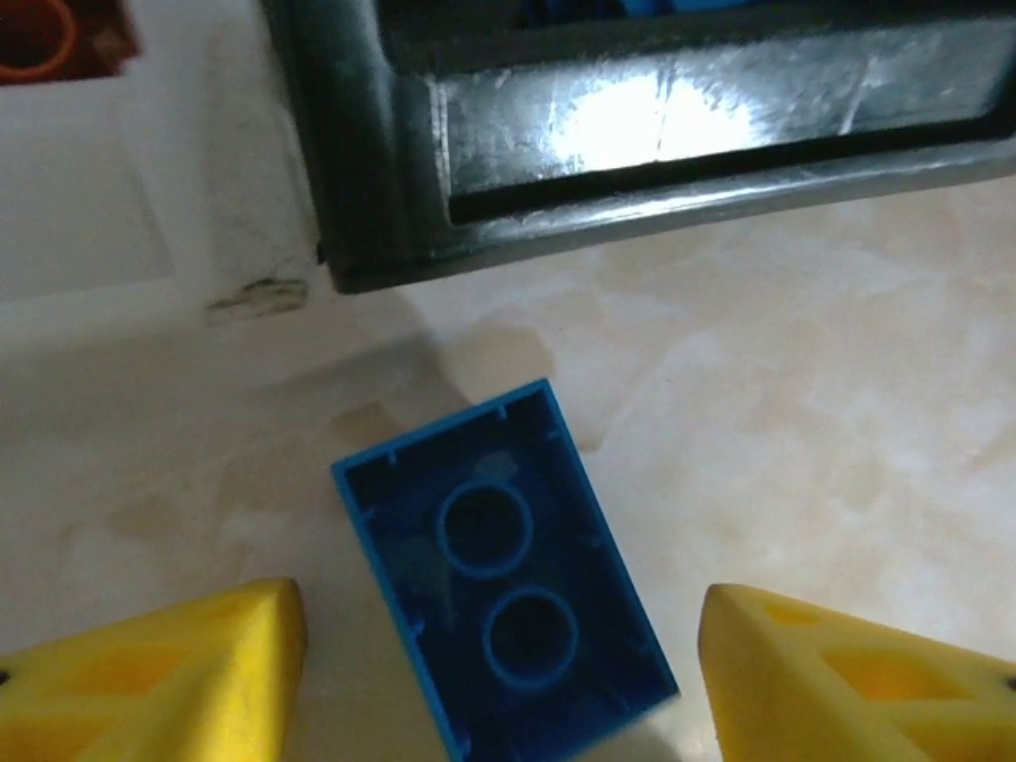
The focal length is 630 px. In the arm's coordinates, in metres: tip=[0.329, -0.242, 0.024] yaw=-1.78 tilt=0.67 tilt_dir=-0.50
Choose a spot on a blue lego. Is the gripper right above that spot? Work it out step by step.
Blue lego: pixel (531, 642)
Spot straight below the gripper: (502, 614)
Error right in the picture ≈ 0.002 m
Error up in the picture ≈ -0.002 m
Picture right, in the arm's axes = (cos(yaw), sin(yaw)) = (cos(-1.78), sin(-1.78)) = (-0.208, -0.978)
Picture up, in the arm's axes = (-sin(yaw), cos(yaw)) = (0.978, -0.208)
Move = error right × picture right + error up × picture up = 0.002 × (-0.208, -0.978) + (-0.002) × (0.978, -0.208) = (-0.002, -0.002) m
Goal = tip + move = (0.329, -0.242) + (-0.002, -0.002) = (0.327, -0.244) m
Distance to move = √((-0.002)² + (-0.002)²) = 0.003 m
Lined up (within 0.02 m)? 0.003 < 0.02, so yes
